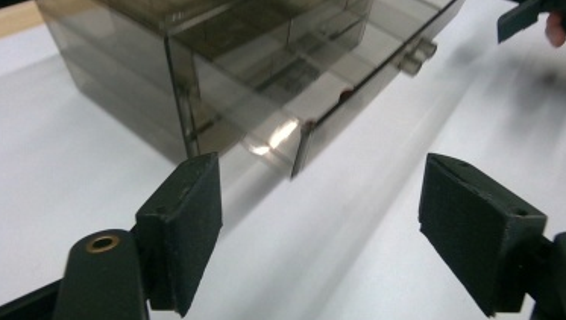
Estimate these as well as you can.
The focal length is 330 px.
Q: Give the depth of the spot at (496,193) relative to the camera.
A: The spot at (496,193) appears at a camera distance of 7.4cm.
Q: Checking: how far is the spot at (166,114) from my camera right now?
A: In this image, the depth of the spot at (166,114) is roughly 18.8cm.
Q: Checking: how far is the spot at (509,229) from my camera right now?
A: The spot at (509,229) appears at a camera distance of 6.6cm.
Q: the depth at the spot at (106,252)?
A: From the lens, the spot at (106,252) is about 6.3cm away.
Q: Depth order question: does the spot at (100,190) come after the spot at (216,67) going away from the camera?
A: Yes
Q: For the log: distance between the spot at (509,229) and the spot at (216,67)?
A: Measured point to point, the spot at (509,229) and the spot at (216,67) are 12.3cm apart.
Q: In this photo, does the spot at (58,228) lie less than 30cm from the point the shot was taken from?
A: Yes
